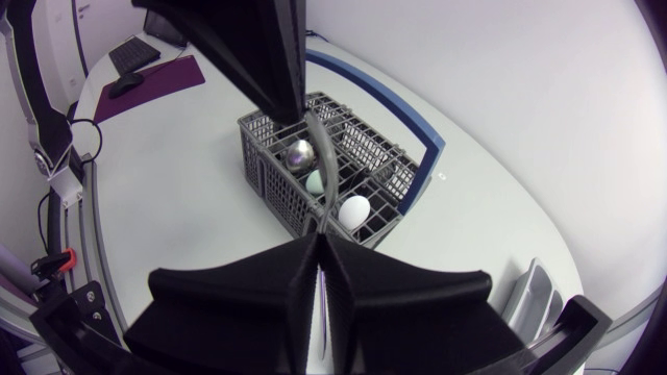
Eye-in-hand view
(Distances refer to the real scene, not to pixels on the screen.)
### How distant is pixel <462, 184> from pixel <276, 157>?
41.4 cm

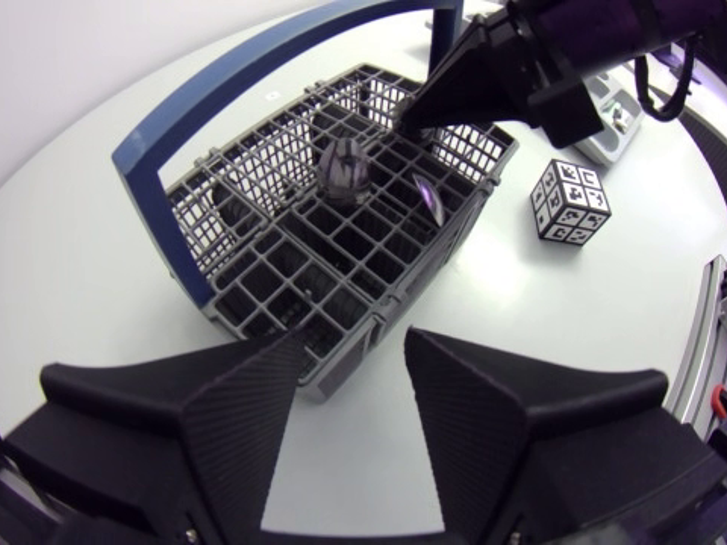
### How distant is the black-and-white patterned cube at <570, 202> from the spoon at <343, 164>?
22.6 cm

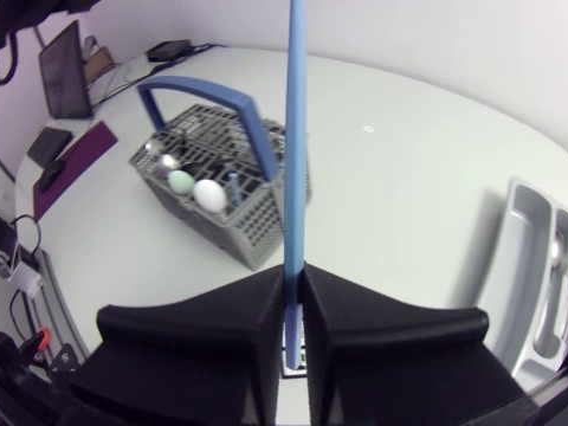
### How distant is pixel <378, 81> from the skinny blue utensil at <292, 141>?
61.0 cm

